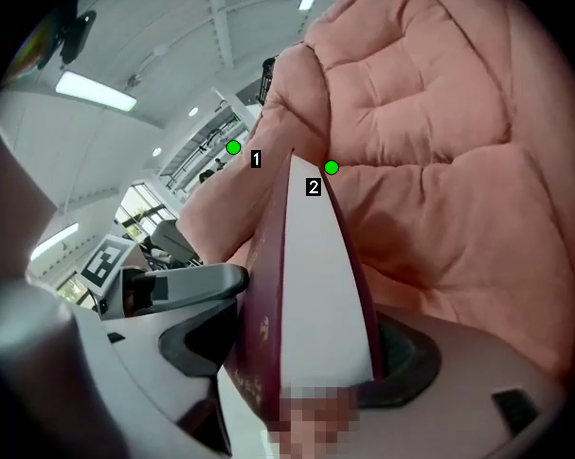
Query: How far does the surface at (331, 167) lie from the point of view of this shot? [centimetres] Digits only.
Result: 30.7
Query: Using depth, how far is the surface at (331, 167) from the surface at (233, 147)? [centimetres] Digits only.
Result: 297.5
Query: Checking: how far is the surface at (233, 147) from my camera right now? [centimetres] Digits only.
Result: 257.4
